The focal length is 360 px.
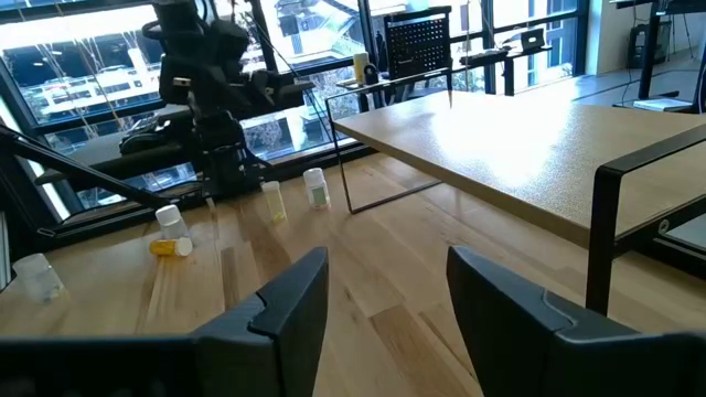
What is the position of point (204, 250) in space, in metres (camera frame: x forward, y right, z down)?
(0.530, -0.232, 0.078)

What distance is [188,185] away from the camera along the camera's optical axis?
78.5 centimetres

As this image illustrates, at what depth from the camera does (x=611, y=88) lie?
3921 millimetres

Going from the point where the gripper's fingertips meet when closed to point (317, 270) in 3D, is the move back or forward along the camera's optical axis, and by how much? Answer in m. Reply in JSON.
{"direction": "back", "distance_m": 0.023}

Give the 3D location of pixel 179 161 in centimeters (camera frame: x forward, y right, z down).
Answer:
(100.5, -51.2, -10.4)

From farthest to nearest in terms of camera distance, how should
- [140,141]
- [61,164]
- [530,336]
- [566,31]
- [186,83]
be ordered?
[566,31] > [140,141] > [61,164] > [186,83] > [530,336]

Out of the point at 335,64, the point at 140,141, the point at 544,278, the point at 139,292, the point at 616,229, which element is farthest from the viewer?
the point at 335,64

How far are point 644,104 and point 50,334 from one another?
3950 mm

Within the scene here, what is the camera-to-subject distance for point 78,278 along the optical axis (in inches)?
20.33

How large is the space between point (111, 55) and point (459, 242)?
355.7 cm

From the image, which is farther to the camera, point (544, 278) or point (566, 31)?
point (566, 31)

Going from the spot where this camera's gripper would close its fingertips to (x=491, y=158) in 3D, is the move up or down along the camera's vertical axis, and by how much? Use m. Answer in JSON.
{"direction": "up", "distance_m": 0.049}

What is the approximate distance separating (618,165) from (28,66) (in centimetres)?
400.2

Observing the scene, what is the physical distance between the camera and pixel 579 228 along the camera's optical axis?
0.171m

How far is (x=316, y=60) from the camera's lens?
362.6 centimetres

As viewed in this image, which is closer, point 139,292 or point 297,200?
point 139,292

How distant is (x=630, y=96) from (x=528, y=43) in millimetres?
1535

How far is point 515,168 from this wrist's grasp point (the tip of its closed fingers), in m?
0.172

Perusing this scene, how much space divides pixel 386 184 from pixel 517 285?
1.850ft

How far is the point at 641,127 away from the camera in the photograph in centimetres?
28.0

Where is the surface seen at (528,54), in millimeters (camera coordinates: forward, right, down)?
(2801, 1331, -1135)

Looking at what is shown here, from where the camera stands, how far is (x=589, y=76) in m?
4.637

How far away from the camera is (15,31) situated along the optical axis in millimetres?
2762

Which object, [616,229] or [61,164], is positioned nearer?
[616,229]

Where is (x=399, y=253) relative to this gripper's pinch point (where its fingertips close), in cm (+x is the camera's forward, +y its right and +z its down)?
(33.1, 3.8, 4.9)

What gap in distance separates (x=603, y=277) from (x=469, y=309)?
4.52 inches

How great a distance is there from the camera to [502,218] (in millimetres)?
474
